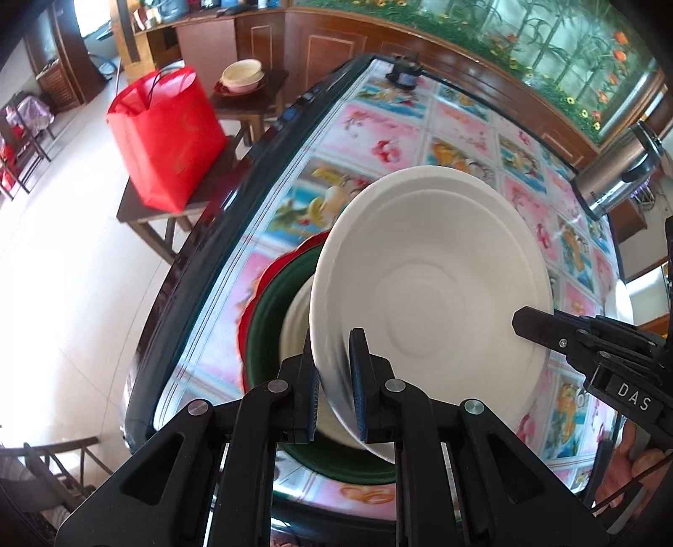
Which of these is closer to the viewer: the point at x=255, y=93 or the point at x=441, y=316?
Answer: the point at x=441, y=316
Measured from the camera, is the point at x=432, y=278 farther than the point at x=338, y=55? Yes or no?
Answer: no
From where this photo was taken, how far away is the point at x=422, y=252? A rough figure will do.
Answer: approx. 6 inches
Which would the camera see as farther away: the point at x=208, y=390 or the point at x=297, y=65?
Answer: the point at x=297, y=65
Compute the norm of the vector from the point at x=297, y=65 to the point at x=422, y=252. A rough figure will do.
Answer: approx. 56 inches
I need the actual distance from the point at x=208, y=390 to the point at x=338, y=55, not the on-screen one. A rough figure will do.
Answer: approx. 55 inches
